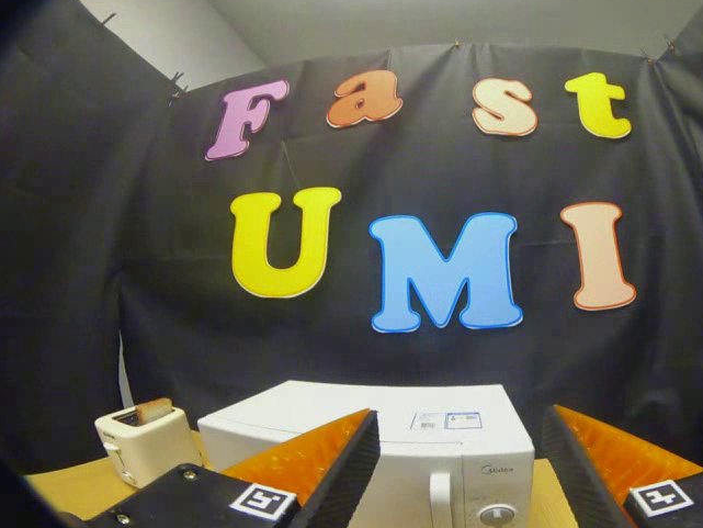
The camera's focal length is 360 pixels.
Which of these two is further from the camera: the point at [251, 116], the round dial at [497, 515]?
The point at [251, 116] lies farther out.
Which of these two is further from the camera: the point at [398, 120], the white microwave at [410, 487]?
The point at [398, 120] lies farther out.
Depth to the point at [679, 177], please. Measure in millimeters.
Somewhere near 578 mm.
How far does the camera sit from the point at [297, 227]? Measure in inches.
About 36.3 in.
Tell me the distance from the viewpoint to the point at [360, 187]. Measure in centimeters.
Close to 90.2 cm.
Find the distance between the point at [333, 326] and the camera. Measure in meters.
Somewhere near 0.843 m.
